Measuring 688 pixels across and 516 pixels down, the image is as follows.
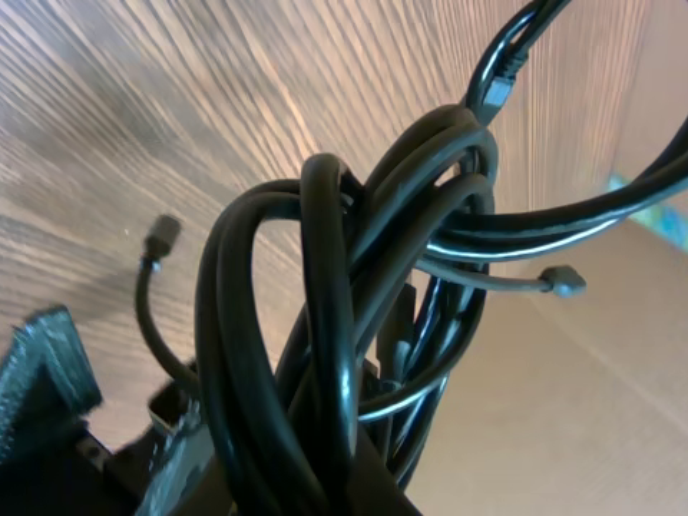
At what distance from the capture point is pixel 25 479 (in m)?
0.18

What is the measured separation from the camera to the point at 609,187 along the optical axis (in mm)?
814

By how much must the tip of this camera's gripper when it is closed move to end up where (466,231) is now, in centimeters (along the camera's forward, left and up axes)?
(1.1, -3.6, 4.0)

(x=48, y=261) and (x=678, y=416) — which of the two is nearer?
(x=48, y=261)

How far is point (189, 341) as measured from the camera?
1.346 feet

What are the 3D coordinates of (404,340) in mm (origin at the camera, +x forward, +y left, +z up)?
(138, -17, -24)

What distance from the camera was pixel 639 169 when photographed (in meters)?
0.72

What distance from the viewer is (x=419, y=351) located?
0.448ft

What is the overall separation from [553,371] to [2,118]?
0.76 m

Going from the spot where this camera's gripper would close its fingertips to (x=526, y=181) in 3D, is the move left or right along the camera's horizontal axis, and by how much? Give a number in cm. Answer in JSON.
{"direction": "right", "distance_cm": 24.1}

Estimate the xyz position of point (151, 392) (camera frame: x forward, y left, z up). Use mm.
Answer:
(423, 182, -126)

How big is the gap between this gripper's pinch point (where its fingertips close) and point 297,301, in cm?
38.0

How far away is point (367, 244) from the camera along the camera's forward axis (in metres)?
0.09

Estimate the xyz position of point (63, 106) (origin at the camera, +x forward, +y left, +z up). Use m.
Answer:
(0.226, 0.144, 0.078)

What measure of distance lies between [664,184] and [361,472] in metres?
0.08

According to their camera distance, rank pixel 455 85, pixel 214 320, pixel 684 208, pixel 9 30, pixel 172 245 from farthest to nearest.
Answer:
pixel 684 208
pixel 455 85
pixel 172 245
pixel 9 30
pixel 214 320

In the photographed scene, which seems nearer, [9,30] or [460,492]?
[9,30]

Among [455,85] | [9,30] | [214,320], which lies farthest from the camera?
[455,85]

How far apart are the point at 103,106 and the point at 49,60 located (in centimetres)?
3.4

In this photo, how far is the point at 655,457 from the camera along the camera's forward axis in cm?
66.2

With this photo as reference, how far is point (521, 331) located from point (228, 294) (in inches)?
31.02

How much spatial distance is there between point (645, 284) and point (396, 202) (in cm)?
80.7

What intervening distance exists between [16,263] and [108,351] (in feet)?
0.39

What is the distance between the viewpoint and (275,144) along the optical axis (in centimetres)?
32.6

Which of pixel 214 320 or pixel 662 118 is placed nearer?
pixel 214 320

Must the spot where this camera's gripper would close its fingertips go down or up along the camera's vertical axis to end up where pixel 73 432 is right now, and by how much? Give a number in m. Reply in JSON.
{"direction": "down", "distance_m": 0.049}

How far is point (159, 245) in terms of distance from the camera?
0.32 m
